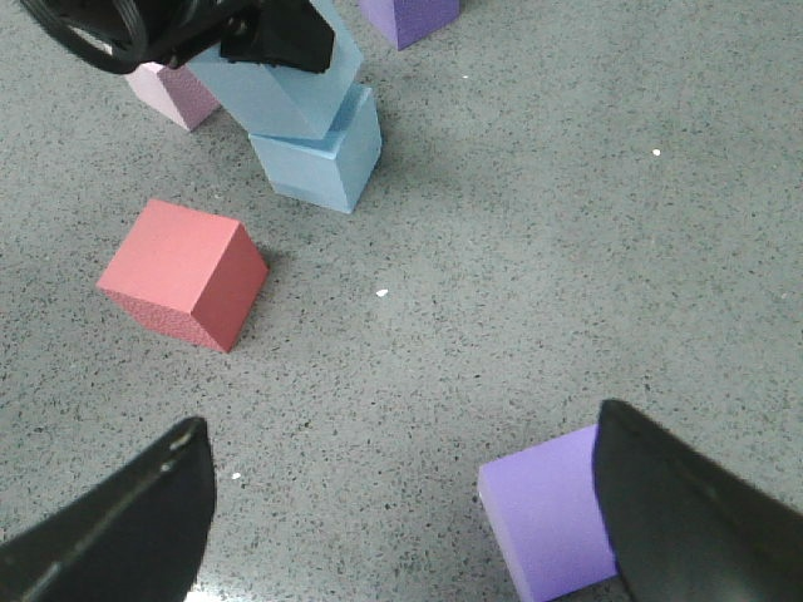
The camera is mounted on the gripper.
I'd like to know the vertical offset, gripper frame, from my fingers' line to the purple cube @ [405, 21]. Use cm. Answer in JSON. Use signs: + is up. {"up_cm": 9.4}
